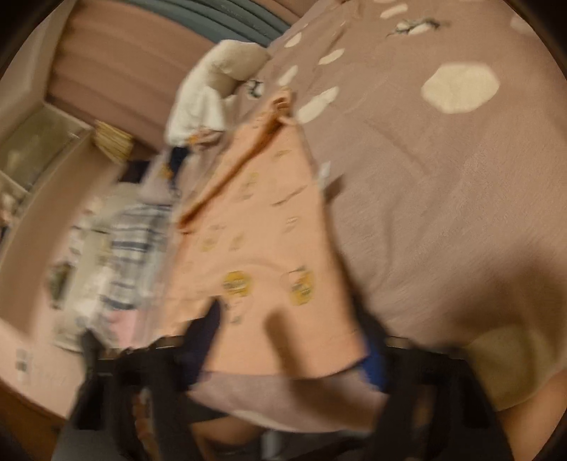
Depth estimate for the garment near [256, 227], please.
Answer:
21.5 centimeters
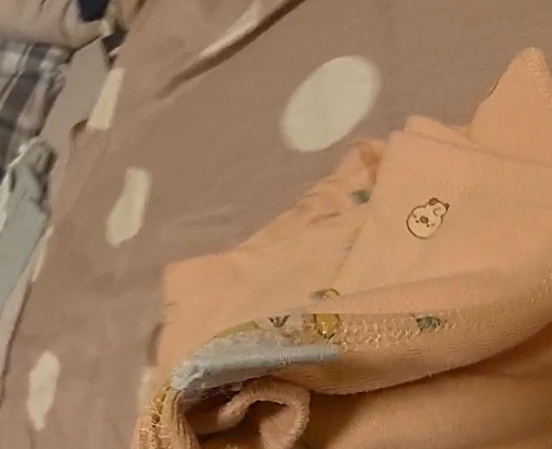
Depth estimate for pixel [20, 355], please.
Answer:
44.7 centimeters
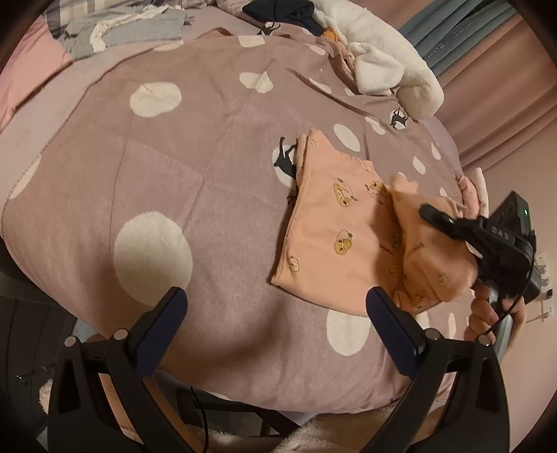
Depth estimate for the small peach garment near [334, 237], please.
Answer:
22.0 centimeters
